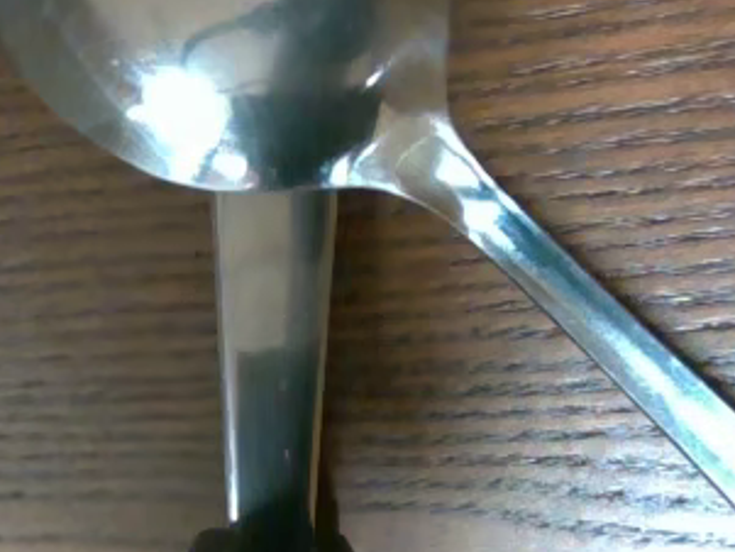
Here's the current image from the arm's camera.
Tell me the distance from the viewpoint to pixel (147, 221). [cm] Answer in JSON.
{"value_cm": 8.7}
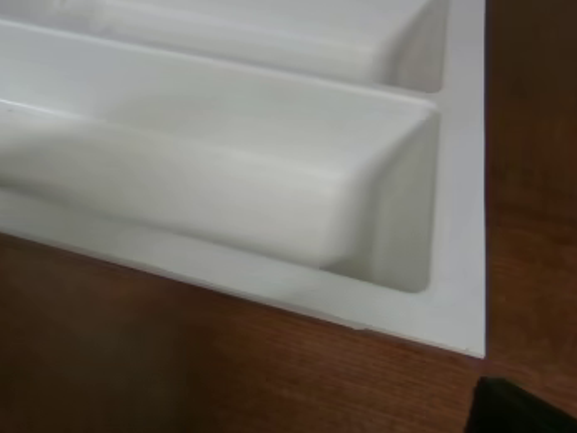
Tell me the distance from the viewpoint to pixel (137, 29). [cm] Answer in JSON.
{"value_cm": 31.8}
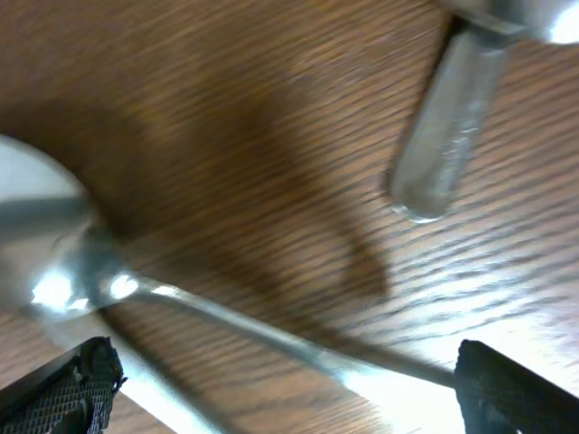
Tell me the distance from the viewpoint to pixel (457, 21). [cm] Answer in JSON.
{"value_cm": 10.2}
